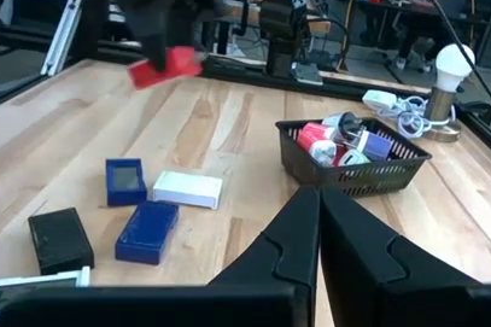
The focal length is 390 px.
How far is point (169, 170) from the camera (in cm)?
43.2
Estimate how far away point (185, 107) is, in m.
0.598
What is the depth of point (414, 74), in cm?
437.6
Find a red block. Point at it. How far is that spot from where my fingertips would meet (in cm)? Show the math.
Where the fingertips would meet: at (327, 209), depth ≈ 10.9 cm
Red block: at (185, 65), depth ≈ 39.1 cm
Forward = object depth - fingertip depth = 39.1 - 10.9 = 28.2 cm
Right of the fingertips ≈ -11.4 cm
Down from the fingertips ≈ -9.5 cm
Distance = √(forward² + right² + down²) = √(28.2² + (-11.4)² + (-9.5)²) = 31.9 cm
